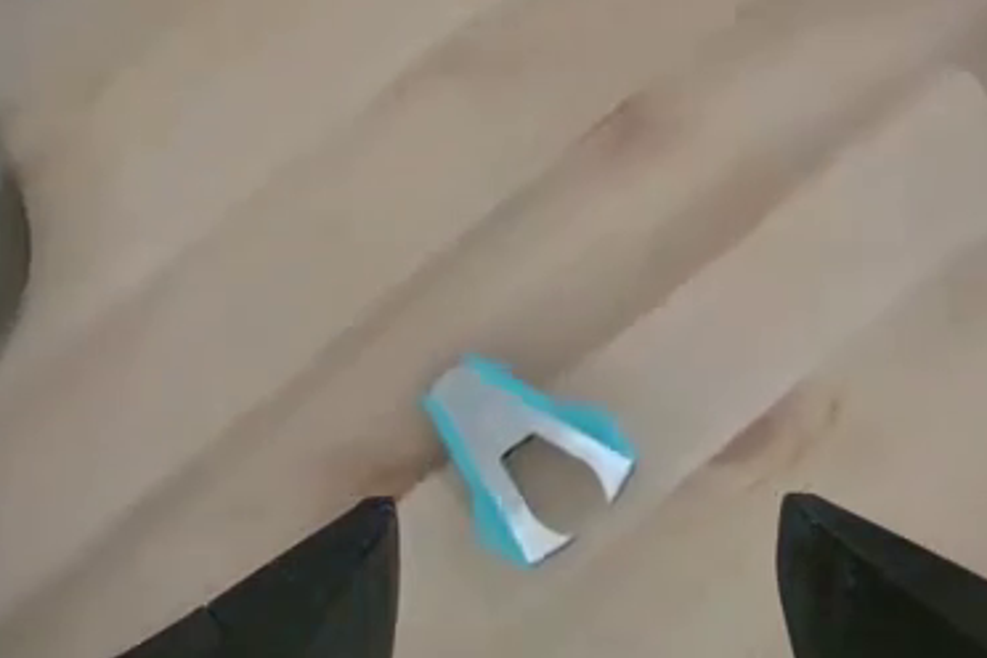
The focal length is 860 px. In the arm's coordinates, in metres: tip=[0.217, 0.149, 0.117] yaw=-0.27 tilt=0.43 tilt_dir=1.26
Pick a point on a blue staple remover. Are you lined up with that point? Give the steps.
Blue staple remover: pixel (494, 420)
Where the gripper would land: (544, 484)
Gap right in the image ≈ -0.013 m
Gap up in the image ≈ 0.018 m
Image right, in the arm's axes = (cos(yaw), sin(yaw)) = (cos(-0.27), sin(-0.27)) = (0.964, -0.267)
Image up, in the arm's axes = (-sin(yaw), cos(yaw)) = (0.267, 0.964)
Move = gap right × image right + gap up × image up = -0.013 × (0.964, -0.267) + 0.018 × (0.267, 0.964) = (-0.008, 0.021) m
Goal = tip + move = (0.217, 0.149) + (-0.008, 0.021) = (0.209, 0.170) m
Distance to move = √((-0.008)² + 0.021²) = 0.022 m
Lined up (within 0.02 m)? 0.022 ≥ 0.02, so no
